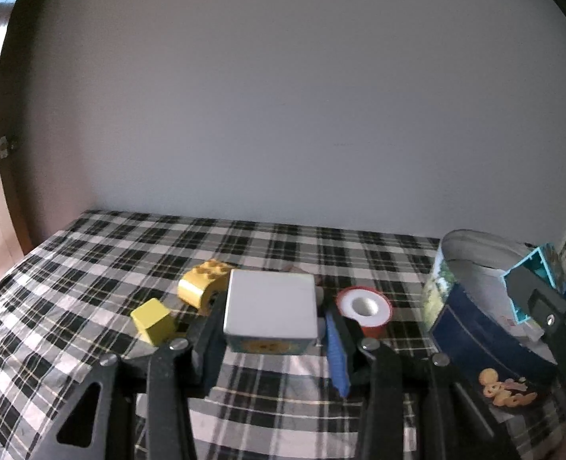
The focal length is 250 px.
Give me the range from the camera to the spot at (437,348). about 18.0 centimeters
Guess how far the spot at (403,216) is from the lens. about 39.0 centimeters
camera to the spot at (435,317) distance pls about 19.4 centimeters
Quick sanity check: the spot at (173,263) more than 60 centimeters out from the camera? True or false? false
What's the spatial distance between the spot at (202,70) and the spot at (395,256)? about 41.3 centimeters
